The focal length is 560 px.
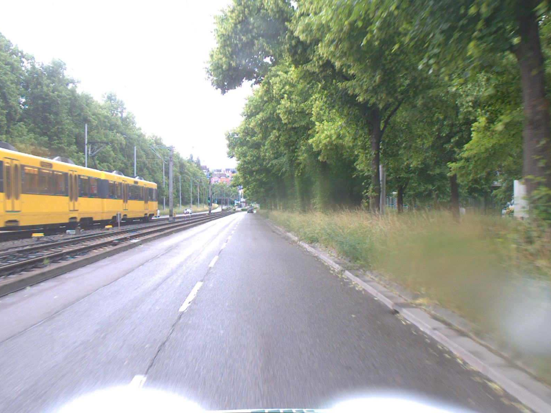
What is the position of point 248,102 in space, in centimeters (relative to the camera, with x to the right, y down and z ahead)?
(-141, -514, 2864)

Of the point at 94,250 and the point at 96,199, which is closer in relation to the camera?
the point at 94,250

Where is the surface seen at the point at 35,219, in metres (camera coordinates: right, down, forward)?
(-10.69, 0.53, 24.60)

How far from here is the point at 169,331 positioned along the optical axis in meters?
6.79

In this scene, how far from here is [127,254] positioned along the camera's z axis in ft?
54.9

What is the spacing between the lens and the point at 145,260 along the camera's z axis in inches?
596

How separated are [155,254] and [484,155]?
12.4m

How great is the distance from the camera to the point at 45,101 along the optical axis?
2320 inches

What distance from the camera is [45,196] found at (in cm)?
2557

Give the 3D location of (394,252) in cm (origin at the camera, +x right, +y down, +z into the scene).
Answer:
(242, 90, 1130)

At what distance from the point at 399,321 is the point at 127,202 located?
36.1m

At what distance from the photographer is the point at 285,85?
26.0m

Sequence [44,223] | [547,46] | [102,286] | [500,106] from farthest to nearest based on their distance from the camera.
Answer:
[44,223] → [500,106] → [102,286] → [547,46]

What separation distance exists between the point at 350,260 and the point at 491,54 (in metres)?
6.40

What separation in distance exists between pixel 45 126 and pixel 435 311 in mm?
59390

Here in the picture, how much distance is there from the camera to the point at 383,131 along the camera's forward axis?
17.1m

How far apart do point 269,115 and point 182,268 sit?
49.3ft

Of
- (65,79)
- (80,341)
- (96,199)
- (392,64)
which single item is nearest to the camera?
(80,341)

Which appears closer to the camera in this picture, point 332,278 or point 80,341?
point 80,341

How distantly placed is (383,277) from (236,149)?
122ft

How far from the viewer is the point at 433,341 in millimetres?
6489

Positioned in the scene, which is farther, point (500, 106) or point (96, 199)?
point (96, 199)

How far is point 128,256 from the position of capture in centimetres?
1615
